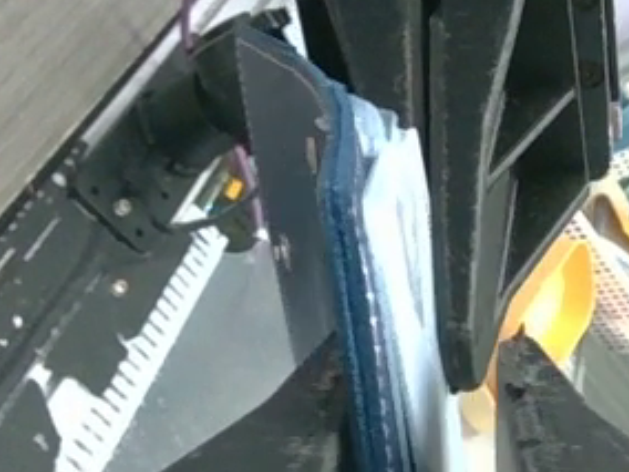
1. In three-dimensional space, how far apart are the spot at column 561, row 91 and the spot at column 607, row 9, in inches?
0.9 in.
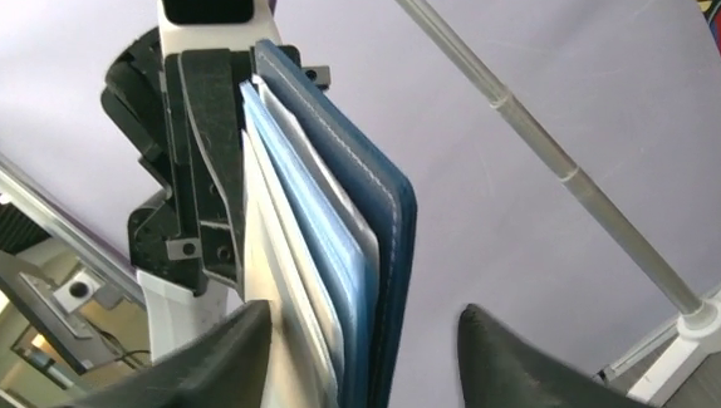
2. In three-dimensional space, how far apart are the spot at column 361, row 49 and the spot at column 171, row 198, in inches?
15.2 in.
